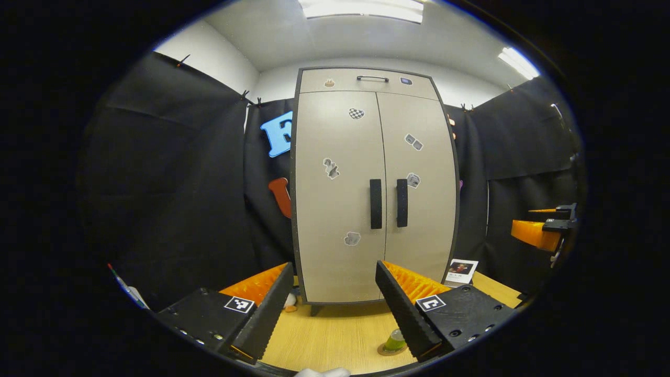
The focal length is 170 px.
Measure how far the tall cabinet seen at <373, 183> and the spot at <378, 127> are from each other. No need to be exact. Answer in a sentence.
The 3D distance between the tall cabinet seen at <373, 183> and the spot at <378, 127> comes to 187 millimetres.
For this image, determine the depth of the spot at <254, 161>. No need to be exact. Answer in a sentence.
The camera sees the spot at <254, 161> at a depth of 1003 millimetres.
Tell me how far into the scene the tall cabinet seen at <373, 183> sits, measured from the camera. No need to be exact. Answer in a sentence.
The z-distance from the camera to the tall cabinet seen at <373, 183> is 427 millimetres.
What's the camera's distance to the spot at <378, 127>? No need to be exact. Answer in a sentence.
The spot at <378, 127> appears at a camera distance of 447 millimetres.
Measure how far the spot at <254, 161> and the spot at <317, 317> are from each other. No need to be exact. Answer in a sentence.
The vector from the spot at <254, 161> to the spot at <317, 317> has a length of 1056 millimetres.
Range to the spot at <272, 233>? No need to be exact. Answer in a sentence.
By my estimate, the spot at <272, 233> is 1055 millimetres from the camera.
If I'm looking through this camera, how far away is the spot at <329, 152>? No need to be exact. Answer in a sentence.
The distance from the camera to the spot at <329, 152> is 448 millimetres.
what depth is the spot at <312, 131> at
No need to be exact. Answer in a sentence.
The range from the camera to the spot at <312, 131> is 448 millimetres.
